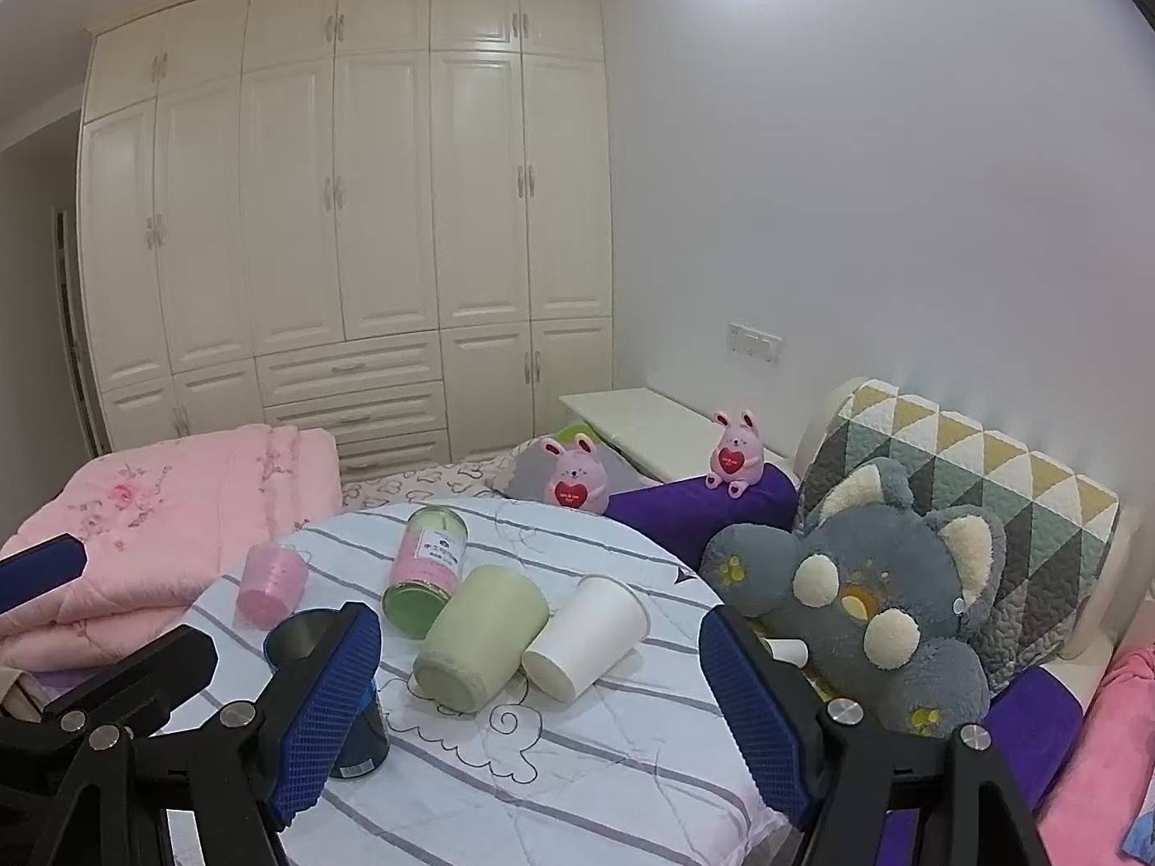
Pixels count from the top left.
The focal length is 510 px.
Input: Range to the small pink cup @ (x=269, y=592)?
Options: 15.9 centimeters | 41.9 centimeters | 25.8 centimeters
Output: 41.9 centimeters
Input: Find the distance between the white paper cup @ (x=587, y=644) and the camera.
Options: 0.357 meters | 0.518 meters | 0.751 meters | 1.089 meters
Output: 0.357 meters
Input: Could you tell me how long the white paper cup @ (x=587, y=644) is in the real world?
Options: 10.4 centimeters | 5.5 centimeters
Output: 10.4 centimeters
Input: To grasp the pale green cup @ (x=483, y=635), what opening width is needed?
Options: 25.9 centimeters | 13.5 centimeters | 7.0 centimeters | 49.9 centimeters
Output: 7.0 centimeters
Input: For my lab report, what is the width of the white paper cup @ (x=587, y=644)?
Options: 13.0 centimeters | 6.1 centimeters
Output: 6.1 centimeters
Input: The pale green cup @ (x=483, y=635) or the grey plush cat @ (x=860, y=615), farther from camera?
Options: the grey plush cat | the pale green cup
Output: the grey plush cat
